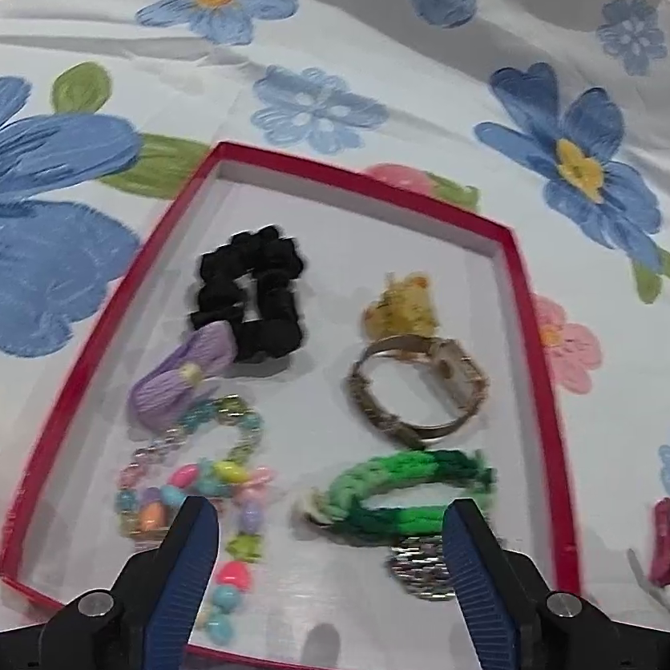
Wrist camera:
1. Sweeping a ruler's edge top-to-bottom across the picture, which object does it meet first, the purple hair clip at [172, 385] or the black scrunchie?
the black scrunchie
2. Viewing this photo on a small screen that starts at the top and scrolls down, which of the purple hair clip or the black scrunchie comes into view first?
the black scrunchie
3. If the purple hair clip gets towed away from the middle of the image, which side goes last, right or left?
right
